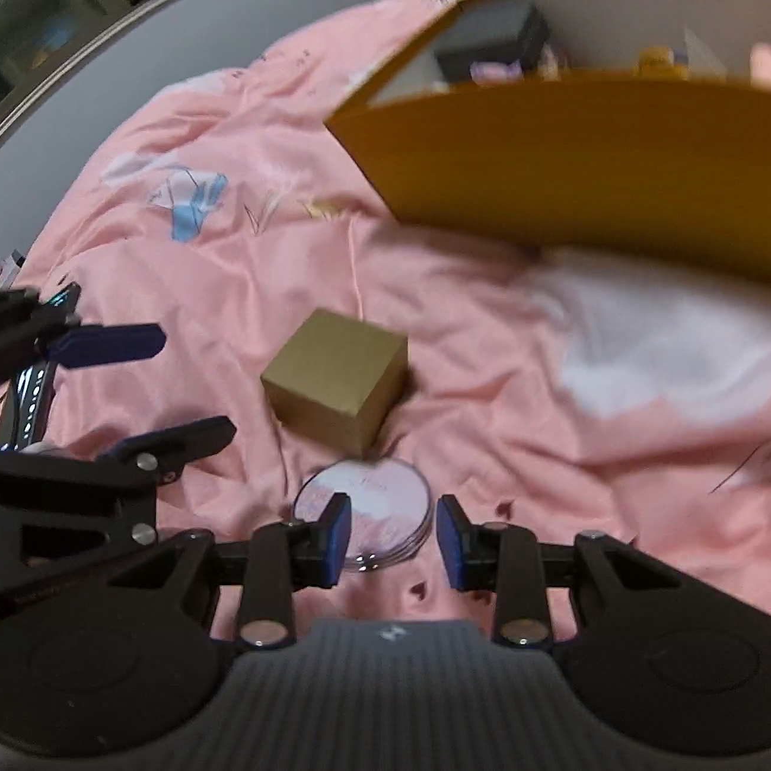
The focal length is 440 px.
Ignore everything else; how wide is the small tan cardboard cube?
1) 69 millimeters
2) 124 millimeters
1)
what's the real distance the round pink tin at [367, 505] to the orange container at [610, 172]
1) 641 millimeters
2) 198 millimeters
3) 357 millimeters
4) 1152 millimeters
2)
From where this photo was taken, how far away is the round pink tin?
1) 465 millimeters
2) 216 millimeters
2)
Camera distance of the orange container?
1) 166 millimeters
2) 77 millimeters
1)
